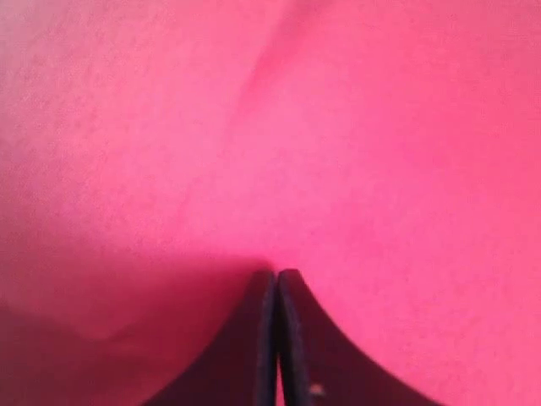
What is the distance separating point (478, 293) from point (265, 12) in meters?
0.104

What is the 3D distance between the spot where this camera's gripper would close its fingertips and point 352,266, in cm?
2.6

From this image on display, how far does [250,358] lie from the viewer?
73mm

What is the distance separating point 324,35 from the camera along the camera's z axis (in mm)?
124

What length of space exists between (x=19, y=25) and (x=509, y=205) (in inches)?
5.85

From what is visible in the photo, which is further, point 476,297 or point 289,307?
point 476,297

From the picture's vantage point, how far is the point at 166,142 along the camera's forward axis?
118mm

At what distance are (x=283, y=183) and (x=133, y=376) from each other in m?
0.067

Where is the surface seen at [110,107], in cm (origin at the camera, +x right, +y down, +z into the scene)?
(-4.4, -2.2, 11.6)

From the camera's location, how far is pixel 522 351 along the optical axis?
124 millimetres

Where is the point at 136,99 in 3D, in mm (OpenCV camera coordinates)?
(-37, -24, 117)

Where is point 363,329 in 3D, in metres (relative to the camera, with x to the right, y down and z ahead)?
(0.027, 0.041, 0.121)

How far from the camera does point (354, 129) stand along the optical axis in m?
0.123

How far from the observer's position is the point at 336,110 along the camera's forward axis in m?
0.123

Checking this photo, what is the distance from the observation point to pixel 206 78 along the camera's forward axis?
11.9cm

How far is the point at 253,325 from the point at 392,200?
6.0 centimetres

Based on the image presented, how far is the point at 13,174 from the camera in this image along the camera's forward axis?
0.369ft

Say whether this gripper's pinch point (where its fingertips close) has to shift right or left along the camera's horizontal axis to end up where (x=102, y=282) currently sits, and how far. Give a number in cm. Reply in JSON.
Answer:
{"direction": "left", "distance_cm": 4.5}

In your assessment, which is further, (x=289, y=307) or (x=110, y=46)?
(x=110, y=46)

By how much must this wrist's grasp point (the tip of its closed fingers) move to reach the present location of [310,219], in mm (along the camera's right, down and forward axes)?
(12, -22, 1)

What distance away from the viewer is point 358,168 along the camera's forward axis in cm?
12.3

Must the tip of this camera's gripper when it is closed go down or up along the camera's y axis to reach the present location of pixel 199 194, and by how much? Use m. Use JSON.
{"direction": "up", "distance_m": 0.030}

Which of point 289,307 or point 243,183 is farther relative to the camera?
point 243,183

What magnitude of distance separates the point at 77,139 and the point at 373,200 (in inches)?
3.36
